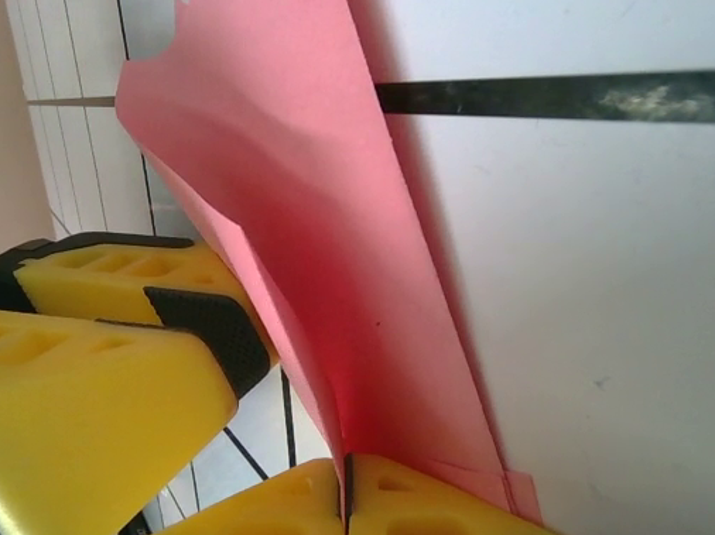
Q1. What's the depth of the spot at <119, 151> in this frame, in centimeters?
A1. 22.2cm

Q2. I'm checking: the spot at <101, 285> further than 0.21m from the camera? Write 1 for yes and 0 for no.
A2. 0

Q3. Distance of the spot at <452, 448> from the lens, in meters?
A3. 0.079m

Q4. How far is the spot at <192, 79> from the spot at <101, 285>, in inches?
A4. 1.8in

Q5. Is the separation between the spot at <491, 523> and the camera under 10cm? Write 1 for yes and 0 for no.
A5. 1

